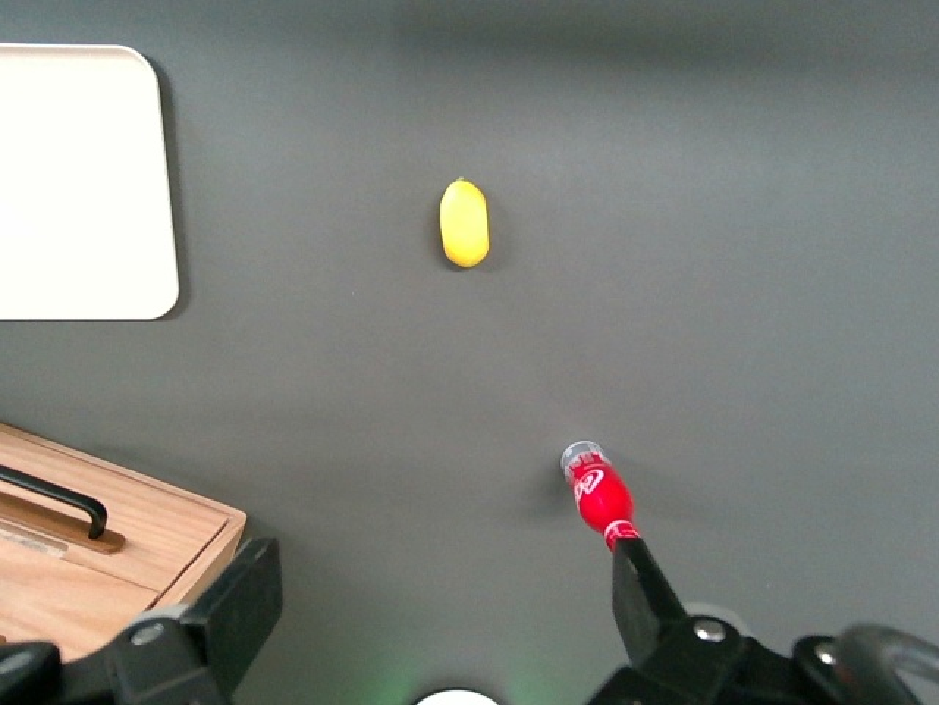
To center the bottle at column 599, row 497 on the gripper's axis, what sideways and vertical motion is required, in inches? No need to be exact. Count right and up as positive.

5, -5

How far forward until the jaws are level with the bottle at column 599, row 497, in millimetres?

350

